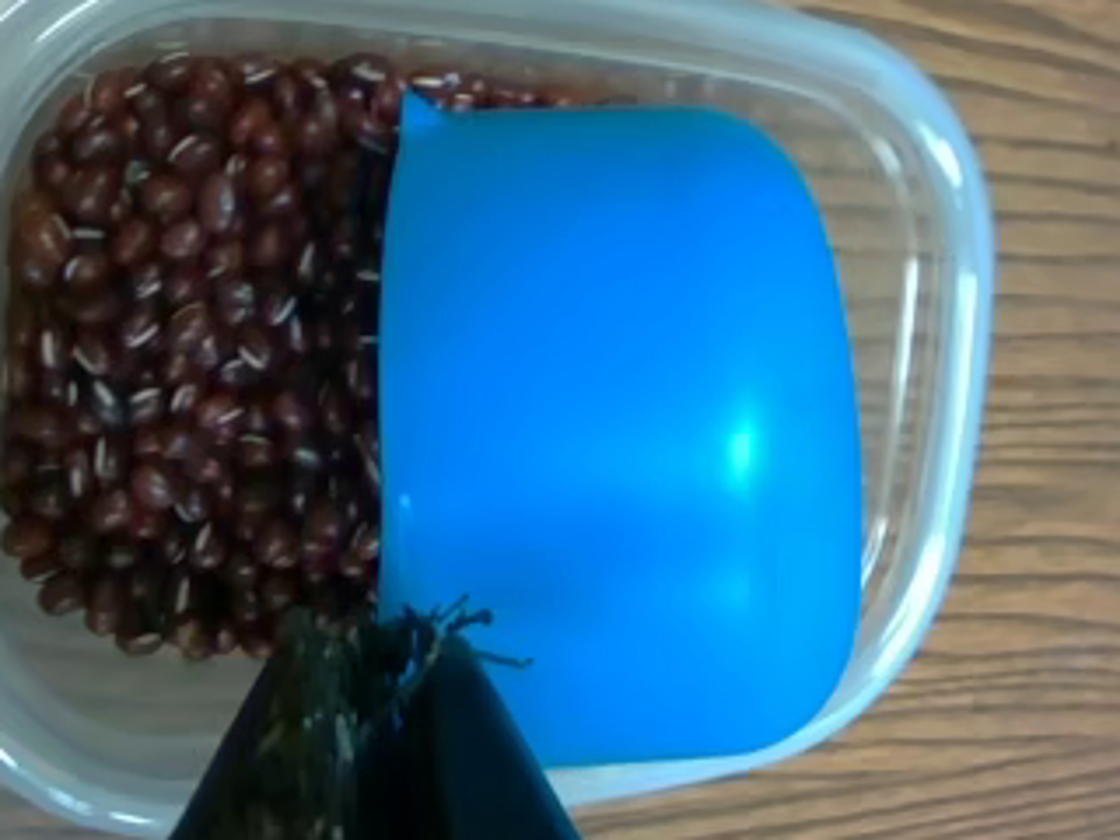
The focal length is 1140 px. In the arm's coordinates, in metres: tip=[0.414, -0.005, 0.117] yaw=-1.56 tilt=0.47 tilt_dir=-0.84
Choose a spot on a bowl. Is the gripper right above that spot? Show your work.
Bowl: pixel (82, 722)
Where the gripper would land: (221, 456)
Gap right in the image ≈ -0.021 m
Gap up in the image ≈ -0.027 m
Image right, in the arm's axes = (cos(yaw), sin(yaw)) = (cos(-1.56), sin(-1.56)) = (0.011, -1.000)
Image up, in the arm's axes = (-sin(yaw), cos(yaw)) = (1.000, 0.011)
Move = gap right × image right + gap up × image up = -0.021 × (0.011, -1.000) + (-0.027) × (1.000, 0.011) = (-0.027, 0.021) m
New position = tip + move = (0.414, -0.005) + (-0.027, 0.021) = (0.387, 0.016) m
Distance to move = √((-0.027)² + 0.021²) = 0.034 m
Lined up (within 0.02 m)? 0.034 ≥ 0.02, so no
